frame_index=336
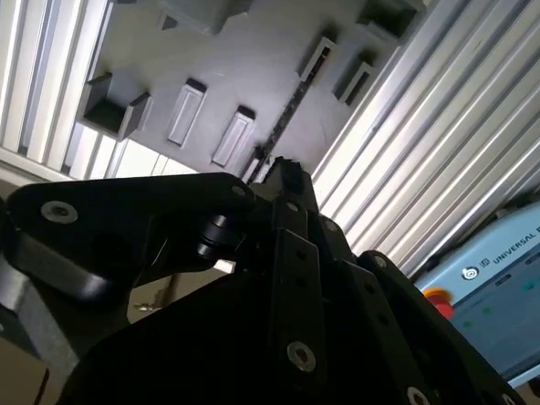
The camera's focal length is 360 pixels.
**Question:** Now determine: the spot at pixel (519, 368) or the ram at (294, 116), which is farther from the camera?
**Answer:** spot at pixel (519, 368)

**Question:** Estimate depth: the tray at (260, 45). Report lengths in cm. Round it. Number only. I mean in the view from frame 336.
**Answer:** 28

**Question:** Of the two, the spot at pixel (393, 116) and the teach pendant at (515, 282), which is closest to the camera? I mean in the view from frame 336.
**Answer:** spot at pixel (393, 116)

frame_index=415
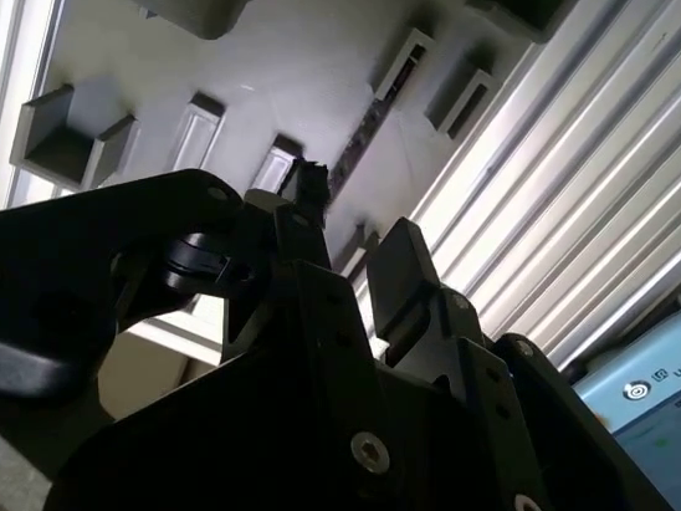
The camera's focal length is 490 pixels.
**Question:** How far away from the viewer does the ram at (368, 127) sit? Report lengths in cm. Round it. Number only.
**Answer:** 25

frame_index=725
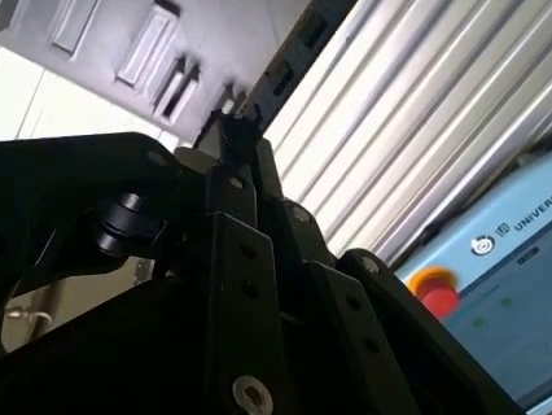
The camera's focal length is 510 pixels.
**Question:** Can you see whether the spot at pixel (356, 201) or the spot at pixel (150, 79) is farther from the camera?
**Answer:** spot at pixel (356, 201)

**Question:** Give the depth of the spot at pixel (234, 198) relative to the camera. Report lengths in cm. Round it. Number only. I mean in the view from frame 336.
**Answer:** 11

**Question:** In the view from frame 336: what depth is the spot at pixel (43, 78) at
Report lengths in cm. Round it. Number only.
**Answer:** 31

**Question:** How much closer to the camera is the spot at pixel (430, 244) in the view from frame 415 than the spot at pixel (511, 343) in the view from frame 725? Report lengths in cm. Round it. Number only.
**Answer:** 15

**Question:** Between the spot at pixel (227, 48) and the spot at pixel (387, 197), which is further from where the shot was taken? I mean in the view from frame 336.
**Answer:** spot at pixel (387, 197)

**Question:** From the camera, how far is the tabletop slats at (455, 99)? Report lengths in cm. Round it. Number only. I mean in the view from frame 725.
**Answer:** 36

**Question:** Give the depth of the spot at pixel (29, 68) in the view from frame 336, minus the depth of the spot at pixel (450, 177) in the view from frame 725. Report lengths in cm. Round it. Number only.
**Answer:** -9

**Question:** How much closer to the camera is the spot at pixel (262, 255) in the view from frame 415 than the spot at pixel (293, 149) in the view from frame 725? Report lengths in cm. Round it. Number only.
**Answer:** 26

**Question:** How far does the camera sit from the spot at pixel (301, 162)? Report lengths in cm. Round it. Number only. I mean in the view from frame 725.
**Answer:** 38

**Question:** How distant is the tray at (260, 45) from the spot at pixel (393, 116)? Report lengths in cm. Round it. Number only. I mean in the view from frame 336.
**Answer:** 13

